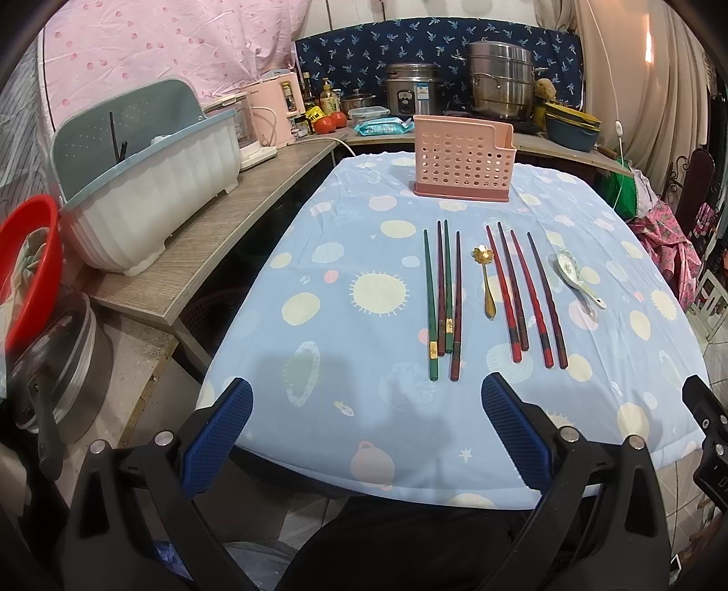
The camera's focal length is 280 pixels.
The wooden counter at [205, 246] — depth in m? Just the number. 0.372
How far does the blue patterned tablecloth at [364, 346] lie from the point of view of this shot in m? Just the number. 0.275
At which pixel can you see a white ceramic spoon, and how far away, in m? [576, 275], 0.306 m
